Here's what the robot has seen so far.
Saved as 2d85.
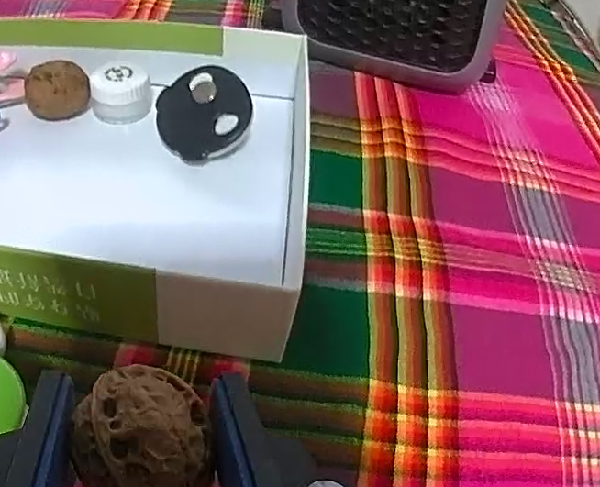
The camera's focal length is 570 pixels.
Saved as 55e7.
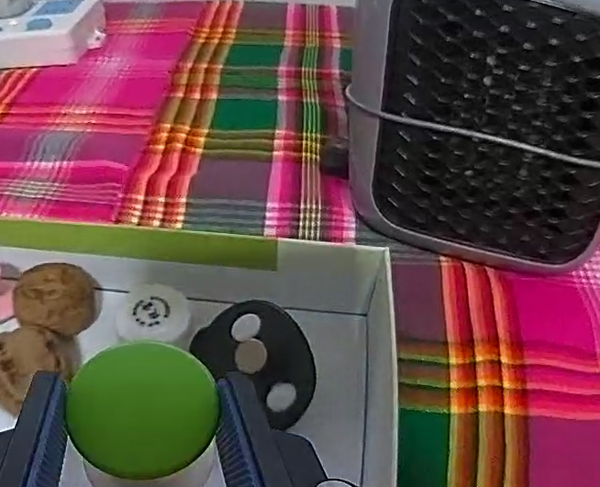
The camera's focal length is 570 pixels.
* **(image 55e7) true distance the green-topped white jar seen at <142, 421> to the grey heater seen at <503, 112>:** 14.8 centimetres
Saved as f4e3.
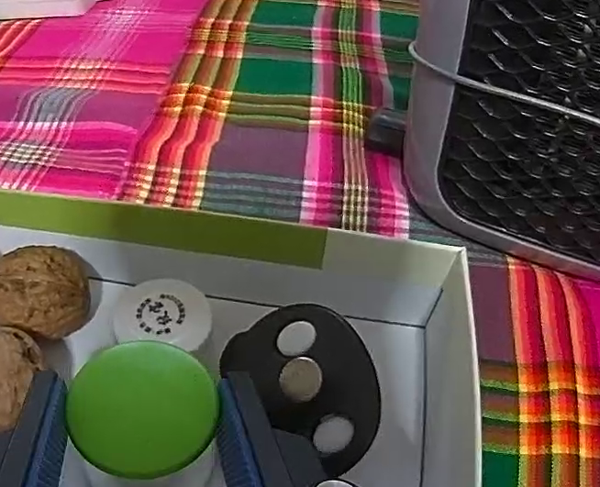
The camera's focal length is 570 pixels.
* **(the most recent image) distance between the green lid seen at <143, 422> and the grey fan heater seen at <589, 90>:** 14.1 centimetres
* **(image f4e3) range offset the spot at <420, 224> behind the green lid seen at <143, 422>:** 8.8 centimetres
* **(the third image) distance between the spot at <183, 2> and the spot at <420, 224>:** 21.8 centimetres
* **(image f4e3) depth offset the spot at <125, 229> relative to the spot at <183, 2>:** -17.3 centimetres
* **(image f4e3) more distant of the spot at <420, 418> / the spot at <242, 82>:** the spot at <242, 82>
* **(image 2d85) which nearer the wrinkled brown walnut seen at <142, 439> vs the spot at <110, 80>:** the wrinkled brown walnut seen at <142, 439>
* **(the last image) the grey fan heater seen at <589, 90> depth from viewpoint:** 14.0 centimetres
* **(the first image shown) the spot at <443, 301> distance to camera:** 19.3 centimetres
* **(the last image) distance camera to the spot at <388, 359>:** 15.8 centimetres
